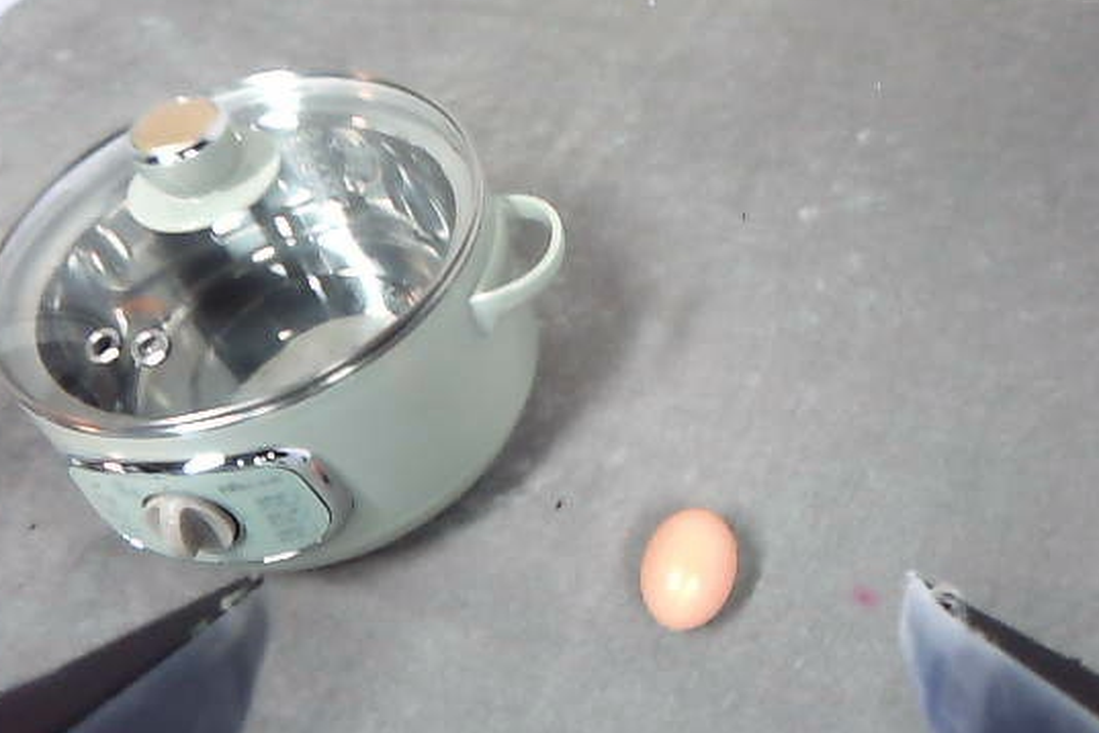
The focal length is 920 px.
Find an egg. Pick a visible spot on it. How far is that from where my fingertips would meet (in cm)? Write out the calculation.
Where the fingertips would meet: pixel (607, 600), depth: about 13.4 cm
Egg: pixel (688, 568), depth: about 41.0 cm
Ahead = object depth - fingertip depth = 41.0 - 13.4 = 27.6 cm
Right of the fingertips: about 3.6 cm
Down from the fingertips: about 3.9 cm
Total distance = sqrt(ahead^2 + right^2 + down^2) = sqrt(27.6^2 + 3.6^2 + 3.9^2) = 28.1 cm
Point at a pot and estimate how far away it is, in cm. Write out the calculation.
Position in the image: (418, 437)
Edges: (68, 471), (481, 176)
Apparent span = sqrt((481 - 68)^2 + (471 - 176)^2) = 508 px
True span: about 22.4 cm
Distance from the camera = focal length * true span / apparent span = 920 * 22.4 / 508 = 40.6 cm
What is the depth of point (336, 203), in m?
0.50
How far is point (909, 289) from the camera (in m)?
0.53
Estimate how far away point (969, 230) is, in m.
0.55
